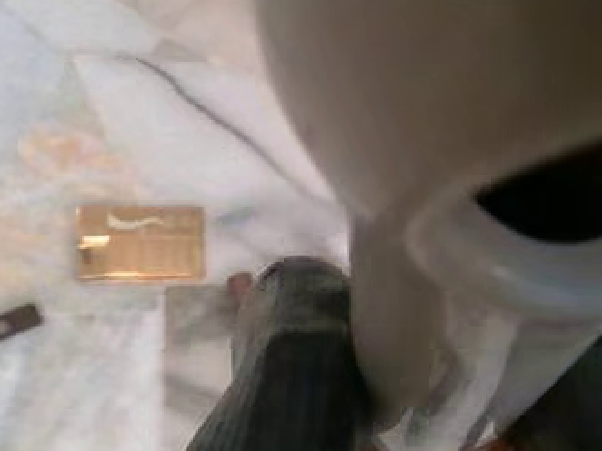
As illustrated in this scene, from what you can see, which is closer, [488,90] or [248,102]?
[488,90]

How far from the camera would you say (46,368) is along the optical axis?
80.3cm

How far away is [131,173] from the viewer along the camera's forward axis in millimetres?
920

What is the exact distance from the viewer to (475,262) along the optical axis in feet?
0.260

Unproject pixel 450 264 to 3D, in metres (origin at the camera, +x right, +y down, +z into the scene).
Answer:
(0.016, 0.004, 0.080)

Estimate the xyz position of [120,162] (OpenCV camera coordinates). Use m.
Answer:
(-0.214, -0.075, 0.925)

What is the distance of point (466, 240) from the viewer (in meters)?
0.079

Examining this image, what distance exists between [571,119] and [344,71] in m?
0.025

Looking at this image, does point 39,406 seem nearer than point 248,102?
Yes

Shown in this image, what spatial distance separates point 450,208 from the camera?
0.079 m

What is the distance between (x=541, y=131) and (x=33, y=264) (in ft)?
2.780

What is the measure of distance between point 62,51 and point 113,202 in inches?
8.86

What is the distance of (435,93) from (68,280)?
2.707 feet

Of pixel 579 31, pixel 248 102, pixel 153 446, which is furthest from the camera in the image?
pixel 248 102

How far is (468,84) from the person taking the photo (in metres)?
0.071

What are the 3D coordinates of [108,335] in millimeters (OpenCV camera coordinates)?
(-207, 120, 828)

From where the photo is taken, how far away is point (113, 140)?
0.937m

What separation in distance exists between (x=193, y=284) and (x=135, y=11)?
400 millimetres

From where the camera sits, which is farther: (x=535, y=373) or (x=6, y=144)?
(x=6, y=144)

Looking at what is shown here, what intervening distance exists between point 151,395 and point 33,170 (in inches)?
12.09

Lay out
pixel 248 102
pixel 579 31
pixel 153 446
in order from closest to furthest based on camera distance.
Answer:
pixel 579 31, pixel 153 446, pixel 248 102

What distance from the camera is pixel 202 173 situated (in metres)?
0.933

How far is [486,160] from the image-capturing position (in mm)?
73
